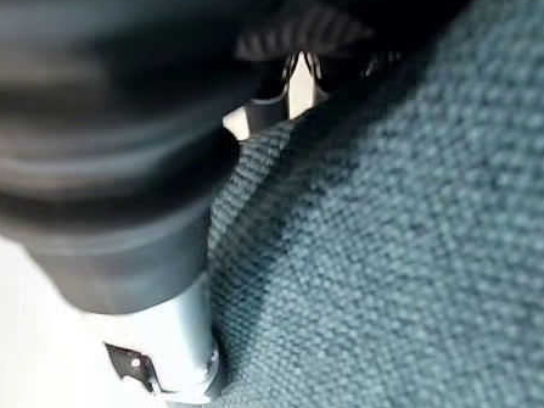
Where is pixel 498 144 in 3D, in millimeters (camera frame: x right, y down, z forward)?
(58, -15, 104)

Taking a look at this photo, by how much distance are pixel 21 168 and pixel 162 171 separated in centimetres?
2.2

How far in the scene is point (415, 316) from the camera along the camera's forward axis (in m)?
0.12

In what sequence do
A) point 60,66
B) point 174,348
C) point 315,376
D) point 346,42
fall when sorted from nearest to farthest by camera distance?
point 60,66 → point 346,42 → point 174,348 → point 315,376

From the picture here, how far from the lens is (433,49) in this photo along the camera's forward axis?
8.2cm

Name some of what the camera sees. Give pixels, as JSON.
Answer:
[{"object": "cushion fabric", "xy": [466, 249]}]

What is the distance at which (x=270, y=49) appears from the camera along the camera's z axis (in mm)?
75

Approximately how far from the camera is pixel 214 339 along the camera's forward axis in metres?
0.11

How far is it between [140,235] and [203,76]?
29mm

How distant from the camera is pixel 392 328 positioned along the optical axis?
121 millimetres

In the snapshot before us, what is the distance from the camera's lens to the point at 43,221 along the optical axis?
65 millimetres

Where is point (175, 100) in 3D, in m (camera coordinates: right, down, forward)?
(-0.015, -0.016, 0.061)

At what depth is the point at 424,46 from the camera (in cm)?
7.7

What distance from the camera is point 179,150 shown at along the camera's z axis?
66 mm

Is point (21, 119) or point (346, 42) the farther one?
point (346, 42)

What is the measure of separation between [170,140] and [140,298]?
42mm

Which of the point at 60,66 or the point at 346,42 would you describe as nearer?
the point at 60,66
